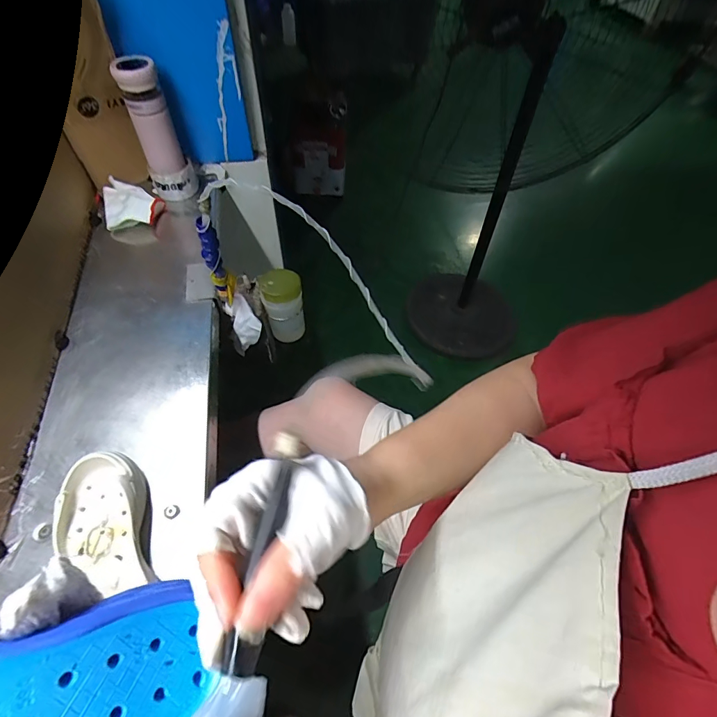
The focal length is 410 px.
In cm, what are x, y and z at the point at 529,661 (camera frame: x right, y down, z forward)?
(7.0, 12.4, 17.3)

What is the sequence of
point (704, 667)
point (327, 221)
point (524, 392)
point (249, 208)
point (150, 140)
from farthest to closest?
point (327, 221) > point (249, 208) > point (150, 140) > point (524, 392) > point (704, 667)

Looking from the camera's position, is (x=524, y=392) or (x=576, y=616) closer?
(x=576, y=616)

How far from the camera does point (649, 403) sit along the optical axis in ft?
0.651

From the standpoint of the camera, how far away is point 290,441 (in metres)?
0.236

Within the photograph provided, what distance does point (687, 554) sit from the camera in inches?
6.73

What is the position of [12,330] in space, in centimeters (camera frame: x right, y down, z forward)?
(-45.8, -3.8, 54.0)

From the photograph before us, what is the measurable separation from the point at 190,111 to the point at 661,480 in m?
0.962

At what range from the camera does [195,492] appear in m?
0.490

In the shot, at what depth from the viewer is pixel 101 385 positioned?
0.573m

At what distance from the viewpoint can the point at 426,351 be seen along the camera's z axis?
60.89 inches

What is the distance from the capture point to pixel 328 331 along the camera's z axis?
1.494m

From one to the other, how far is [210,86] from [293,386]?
65.3 cm

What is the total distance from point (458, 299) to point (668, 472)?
5.178 ft

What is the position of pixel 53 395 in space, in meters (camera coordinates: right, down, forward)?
(-0.419, 0.050, 0.563)

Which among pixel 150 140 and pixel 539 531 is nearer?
pixel 539 531

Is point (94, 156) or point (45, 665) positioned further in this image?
point (94, 156)

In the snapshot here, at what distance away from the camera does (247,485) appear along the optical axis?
225 millimetres

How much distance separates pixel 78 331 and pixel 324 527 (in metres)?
0.610

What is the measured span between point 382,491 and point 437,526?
0.173 feet

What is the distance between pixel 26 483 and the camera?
0.497 m

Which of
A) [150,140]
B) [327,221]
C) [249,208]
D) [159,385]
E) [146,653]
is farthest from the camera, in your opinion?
[327,221]

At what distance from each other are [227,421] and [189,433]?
30.5cm
